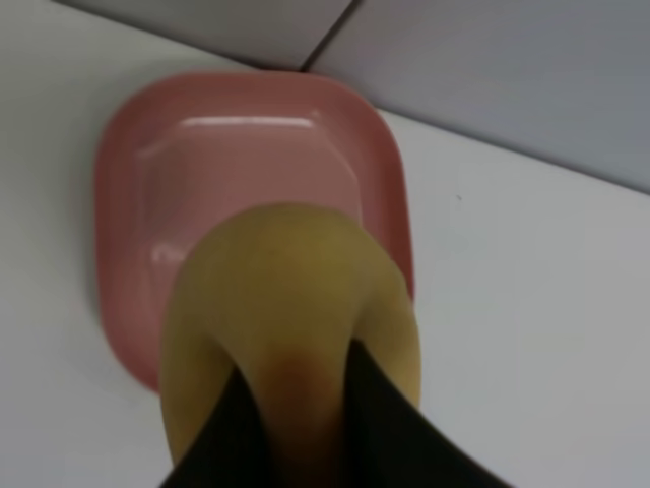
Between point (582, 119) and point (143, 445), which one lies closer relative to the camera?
point (143, 445)

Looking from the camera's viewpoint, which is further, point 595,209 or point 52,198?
point 595,209

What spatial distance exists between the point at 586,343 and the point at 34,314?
0.276 meters

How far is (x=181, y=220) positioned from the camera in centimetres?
29.2

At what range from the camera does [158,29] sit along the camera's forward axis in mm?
310

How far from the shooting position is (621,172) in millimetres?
391

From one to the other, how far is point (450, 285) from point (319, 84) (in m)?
0.123

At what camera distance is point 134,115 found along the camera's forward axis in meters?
0.290

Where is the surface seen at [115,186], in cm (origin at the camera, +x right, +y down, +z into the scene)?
(-9.6, -2.7, 28.3)

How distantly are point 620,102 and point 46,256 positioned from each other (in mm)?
292

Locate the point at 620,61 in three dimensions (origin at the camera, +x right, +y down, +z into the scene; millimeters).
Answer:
(139, -87, 296)

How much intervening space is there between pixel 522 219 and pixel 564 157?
0.226ft

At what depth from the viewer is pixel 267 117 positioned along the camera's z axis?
31.2cm

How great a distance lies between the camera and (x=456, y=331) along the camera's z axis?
0.315m

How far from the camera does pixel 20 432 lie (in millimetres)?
252

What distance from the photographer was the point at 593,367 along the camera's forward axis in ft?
1.107

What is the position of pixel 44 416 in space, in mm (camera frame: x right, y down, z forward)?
(-116, 70, 256)

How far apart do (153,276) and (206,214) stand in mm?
38

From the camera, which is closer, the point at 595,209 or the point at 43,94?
the point at 43,94

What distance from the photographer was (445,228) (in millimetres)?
324

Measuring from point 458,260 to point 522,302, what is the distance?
42mm
